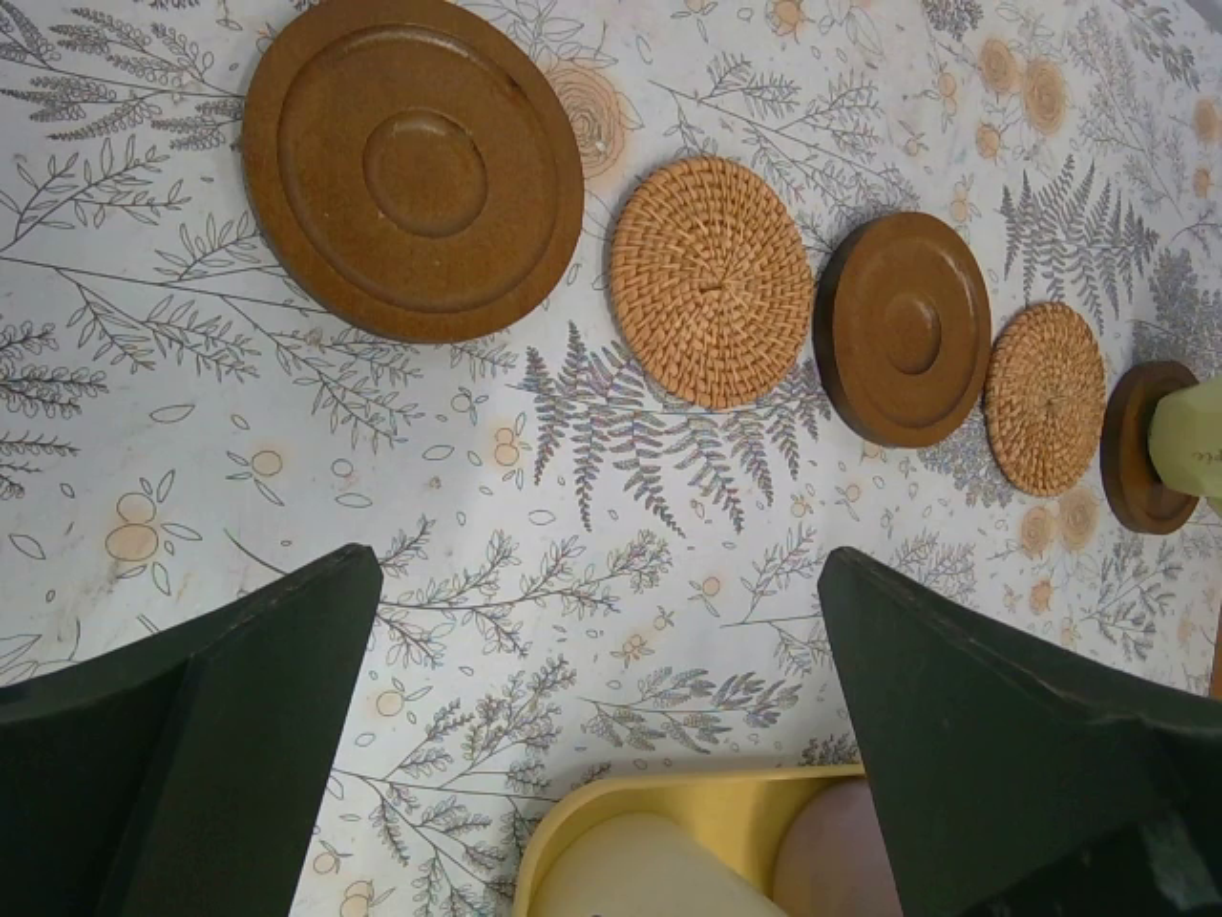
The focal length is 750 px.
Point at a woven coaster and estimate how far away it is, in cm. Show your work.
Pixel: (711, 272)
Edge pixels: (675, 165), (746, 401)
Size in the image = sqrt((746 - 675)^2 + (401 - 165)^2) = 246 px
Actual size: about 9.6 cm
Depth = focal length * actual size / size in the image = 750 * 9.6 / 246 = 29.3 cm
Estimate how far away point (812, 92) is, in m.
0.322
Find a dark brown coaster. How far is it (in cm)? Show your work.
Pixel: (1148, 507)
Edge pixels: (1147, 364), (1150, 532)
Size in the image = sqrt((1150 - 1147)^2 + (532 - 364)^2) = 168 px
Actual size: about 10.4 cm
Depth = focal length * actual size / size in the image = 750 * 10.4 / 168 = 46.4 cm
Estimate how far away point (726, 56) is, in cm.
30.0
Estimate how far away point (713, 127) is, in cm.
29.9
